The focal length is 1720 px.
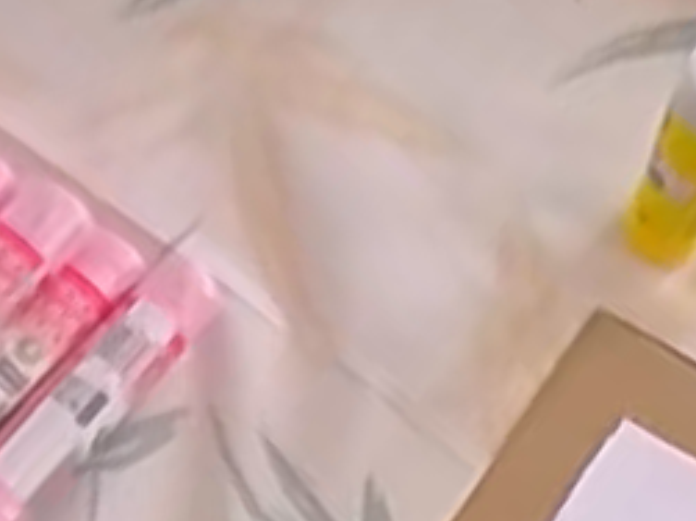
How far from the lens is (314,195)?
623 millimetres

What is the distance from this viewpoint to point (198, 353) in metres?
0.589

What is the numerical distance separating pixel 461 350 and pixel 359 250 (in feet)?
0.171

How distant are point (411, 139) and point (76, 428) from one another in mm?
171

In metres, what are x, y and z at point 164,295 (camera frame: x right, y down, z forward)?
(-0.061, 0.012, 0.578)

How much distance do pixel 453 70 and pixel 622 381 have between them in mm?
140

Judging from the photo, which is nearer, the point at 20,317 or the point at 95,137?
the point at 20,317

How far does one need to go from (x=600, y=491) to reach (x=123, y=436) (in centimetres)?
16.0

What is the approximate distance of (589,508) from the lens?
56.9 cm

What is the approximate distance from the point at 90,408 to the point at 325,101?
15.7 centimetres

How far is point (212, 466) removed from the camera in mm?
571

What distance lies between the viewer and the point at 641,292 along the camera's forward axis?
0.612 meters

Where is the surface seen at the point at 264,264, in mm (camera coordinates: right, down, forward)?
(-29, 1, 608)

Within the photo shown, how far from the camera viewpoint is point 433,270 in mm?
612

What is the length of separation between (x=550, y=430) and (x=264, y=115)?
16.0 centimetres

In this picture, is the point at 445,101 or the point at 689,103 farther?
the point at 445,101

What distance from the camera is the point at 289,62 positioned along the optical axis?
65.0 cm

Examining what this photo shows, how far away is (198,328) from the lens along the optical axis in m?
0.582

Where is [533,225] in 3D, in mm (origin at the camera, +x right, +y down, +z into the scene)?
(68, -13, 624)

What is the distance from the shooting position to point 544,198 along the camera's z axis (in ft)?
2.062
